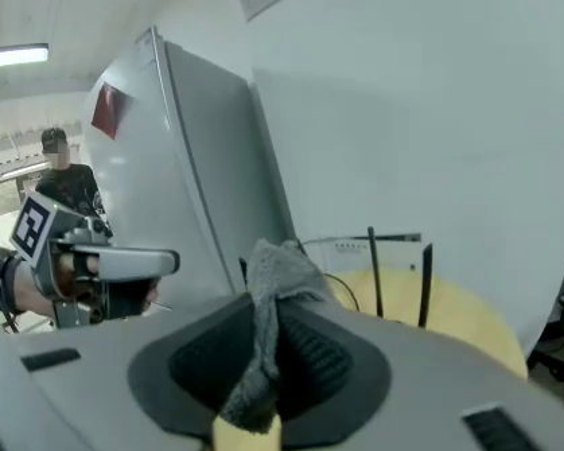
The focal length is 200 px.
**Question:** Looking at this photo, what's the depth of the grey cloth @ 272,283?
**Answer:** About 9.9 cm from the camera.

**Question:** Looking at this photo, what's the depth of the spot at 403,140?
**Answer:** About 46.9 cm from the camera.

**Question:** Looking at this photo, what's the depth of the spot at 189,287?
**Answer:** About 60.8 cm from the camera.

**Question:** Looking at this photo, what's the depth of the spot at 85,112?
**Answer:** About 51.1 cm from the camera.

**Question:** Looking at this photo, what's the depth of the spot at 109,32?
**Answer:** About 112.2 cm from the camera.

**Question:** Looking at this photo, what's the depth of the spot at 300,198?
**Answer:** About 69.2 cm from the camera.

